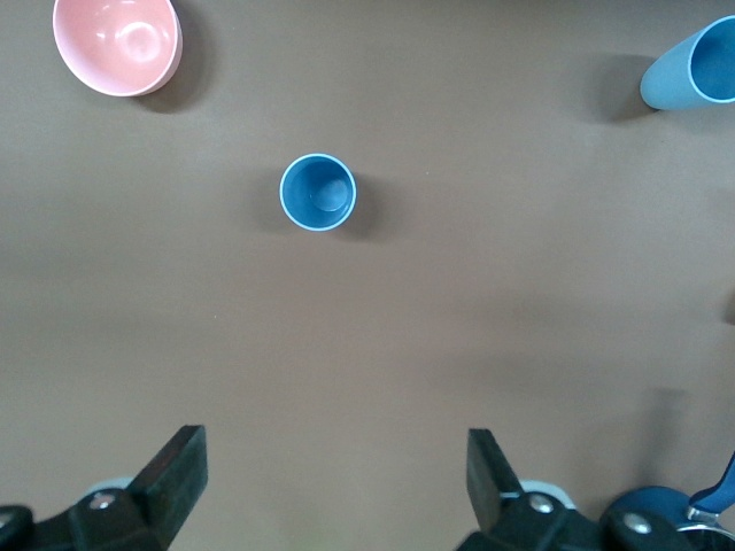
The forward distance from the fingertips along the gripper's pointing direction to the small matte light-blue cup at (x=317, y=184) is 40.8 centimetres.
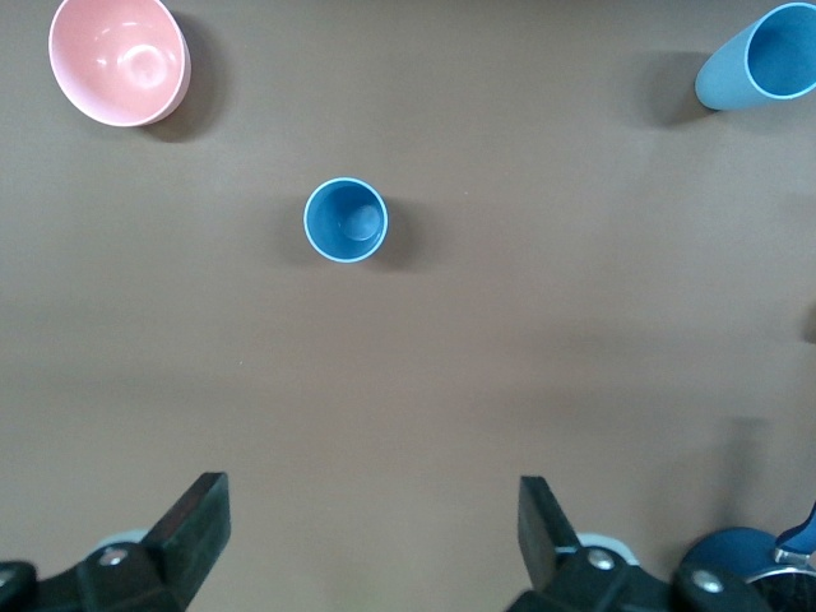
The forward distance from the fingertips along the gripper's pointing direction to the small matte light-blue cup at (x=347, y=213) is 41.5 centimetres.
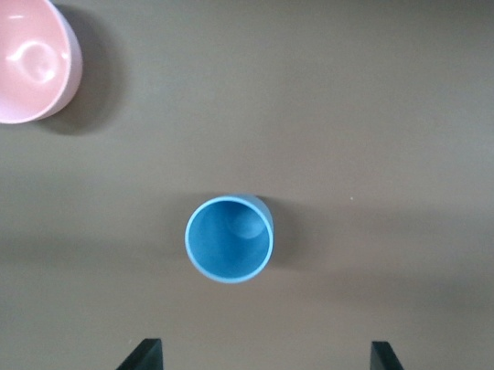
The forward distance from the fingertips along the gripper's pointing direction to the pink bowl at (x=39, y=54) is 24.0 centimetres.
